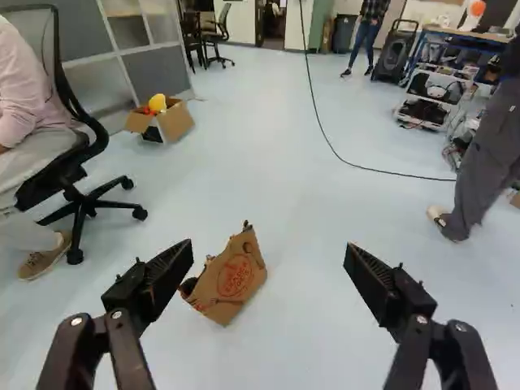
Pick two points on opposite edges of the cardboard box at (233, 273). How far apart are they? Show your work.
True size ~ 33.5 cm
Endpoints: (198, 311), (258, 247)
Size in the image = sqrt((258 - 198)**2 + (311 - 247)**2) = 88 px
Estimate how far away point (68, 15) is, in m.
1.30
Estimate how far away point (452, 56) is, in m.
3.90
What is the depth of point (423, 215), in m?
1.38
